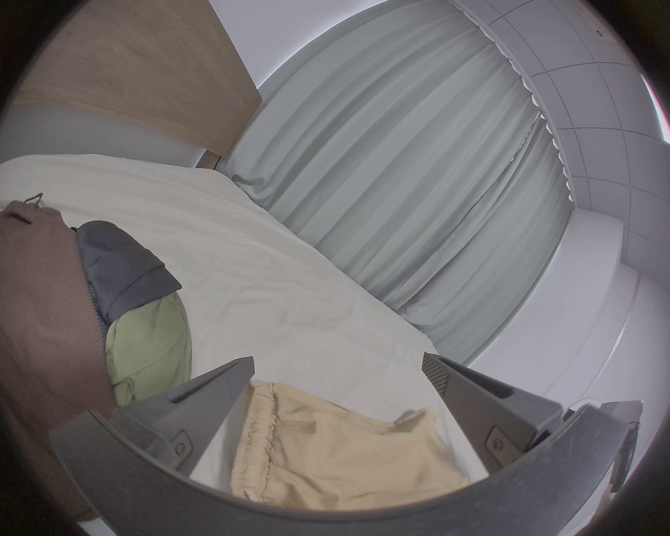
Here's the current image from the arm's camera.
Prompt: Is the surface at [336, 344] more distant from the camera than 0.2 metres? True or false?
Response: True

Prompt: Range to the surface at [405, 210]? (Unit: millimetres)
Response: The depth is 1040 millimetres.

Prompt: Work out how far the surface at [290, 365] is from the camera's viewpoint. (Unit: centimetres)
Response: Somewhere near 25.6 centimetres.

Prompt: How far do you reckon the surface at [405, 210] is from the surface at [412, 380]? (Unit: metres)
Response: Close to 0.914 metres.

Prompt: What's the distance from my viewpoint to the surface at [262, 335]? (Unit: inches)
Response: 10.6 inches, roughly.

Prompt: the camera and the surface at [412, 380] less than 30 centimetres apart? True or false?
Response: False

